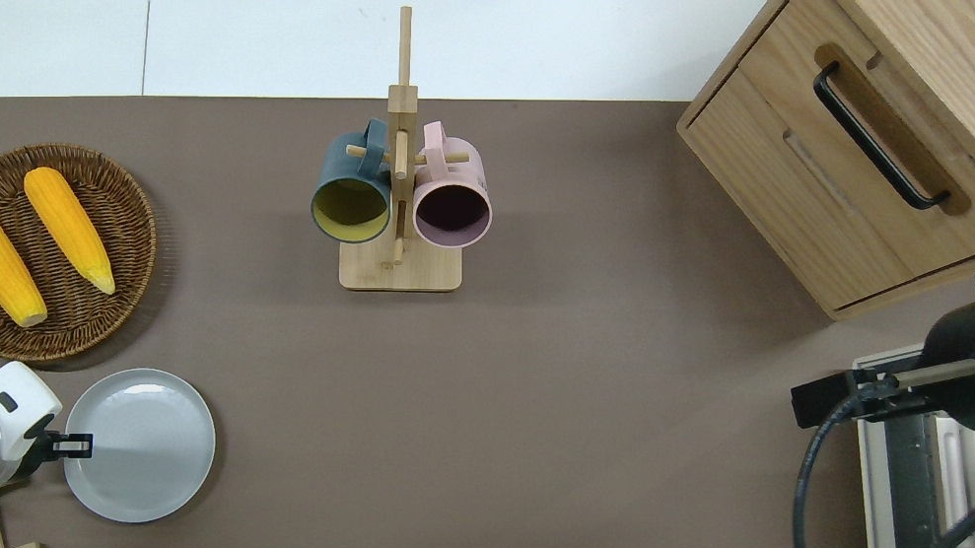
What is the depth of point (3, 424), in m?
0.627
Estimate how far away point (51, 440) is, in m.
0.722
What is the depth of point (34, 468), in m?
0.703
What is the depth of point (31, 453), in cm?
68.4
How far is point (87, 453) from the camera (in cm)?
75.0
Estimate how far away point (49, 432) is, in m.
0.755
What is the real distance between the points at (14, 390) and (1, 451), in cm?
5.8
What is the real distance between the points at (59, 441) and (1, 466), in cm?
12.2
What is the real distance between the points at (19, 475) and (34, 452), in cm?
2.6
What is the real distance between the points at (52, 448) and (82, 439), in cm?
3.3
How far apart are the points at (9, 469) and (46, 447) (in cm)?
6.7
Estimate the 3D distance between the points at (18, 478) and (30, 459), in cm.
2.6
